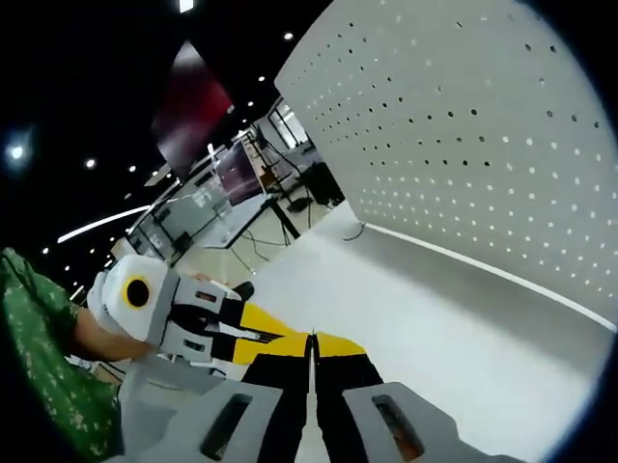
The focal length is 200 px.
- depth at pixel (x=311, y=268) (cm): 44.2
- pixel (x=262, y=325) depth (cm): 13.8
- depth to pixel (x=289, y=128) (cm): 578.4
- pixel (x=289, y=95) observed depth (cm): 31.1
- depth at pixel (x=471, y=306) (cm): 18.4
